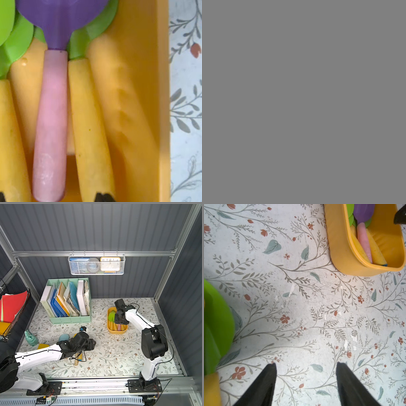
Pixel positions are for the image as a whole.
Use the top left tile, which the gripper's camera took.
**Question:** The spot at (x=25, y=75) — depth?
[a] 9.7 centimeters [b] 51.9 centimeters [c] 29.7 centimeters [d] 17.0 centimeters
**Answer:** d

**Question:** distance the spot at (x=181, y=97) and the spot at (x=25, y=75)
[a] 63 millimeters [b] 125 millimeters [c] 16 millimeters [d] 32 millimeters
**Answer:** b

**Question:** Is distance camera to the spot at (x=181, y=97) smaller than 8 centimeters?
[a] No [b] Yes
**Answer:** a

